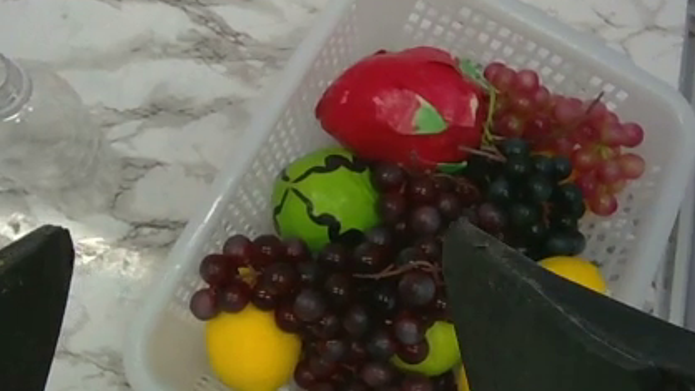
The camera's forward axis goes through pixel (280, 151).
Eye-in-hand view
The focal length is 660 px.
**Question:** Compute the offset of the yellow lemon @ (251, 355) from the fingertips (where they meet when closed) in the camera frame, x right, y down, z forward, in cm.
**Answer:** (-1.2, 10.8, 26.1)

